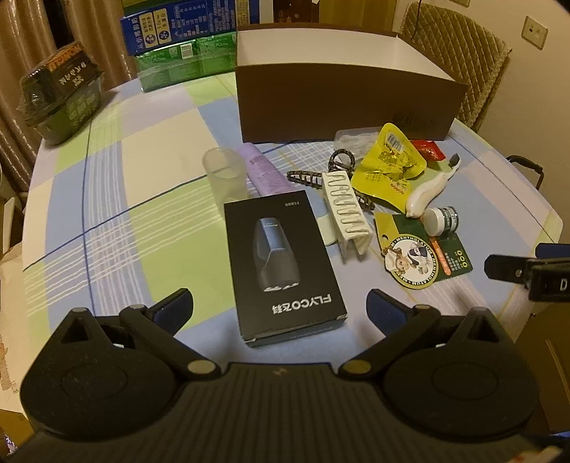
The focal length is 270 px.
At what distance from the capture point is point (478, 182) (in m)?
0.33

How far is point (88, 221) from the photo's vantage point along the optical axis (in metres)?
0.29

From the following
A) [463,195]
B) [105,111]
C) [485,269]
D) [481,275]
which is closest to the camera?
[485,269]

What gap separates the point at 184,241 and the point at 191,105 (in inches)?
11.62

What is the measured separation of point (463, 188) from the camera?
1.048ft

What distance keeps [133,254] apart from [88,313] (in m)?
0.21

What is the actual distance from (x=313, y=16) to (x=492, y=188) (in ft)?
1.83

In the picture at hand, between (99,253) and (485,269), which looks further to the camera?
(99,253)

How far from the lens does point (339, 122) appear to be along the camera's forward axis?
0.34m

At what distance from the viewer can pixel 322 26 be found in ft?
1.36

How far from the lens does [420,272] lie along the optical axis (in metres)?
0.25

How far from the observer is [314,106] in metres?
0.32

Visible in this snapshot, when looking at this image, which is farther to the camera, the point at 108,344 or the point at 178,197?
the point at 178,197

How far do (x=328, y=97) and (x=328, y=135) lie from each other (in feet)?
0.21

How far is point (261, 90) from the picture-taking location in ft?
0.96

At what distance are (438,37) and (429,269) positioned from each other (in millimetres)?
915

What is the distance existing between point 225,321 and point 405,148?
0.30m

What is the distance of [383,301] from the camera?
11.6 centimetres

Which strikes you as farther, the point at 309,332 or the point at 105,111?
the point at 105,111

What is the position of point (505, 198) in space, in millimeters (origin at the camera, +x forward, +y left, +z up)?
(308, -361, 44)

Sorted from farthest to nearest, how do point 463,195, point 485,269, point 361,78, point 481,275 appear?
point 463,195
point 361,78
point 481,275
point 485,269

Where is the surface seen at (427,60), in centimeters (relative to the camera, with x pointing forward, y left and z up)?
(36.3, -27.3, 30.8)

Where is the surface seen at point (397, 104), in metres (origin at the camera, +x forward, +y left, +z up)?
(0.321, -0.167, 0.173)
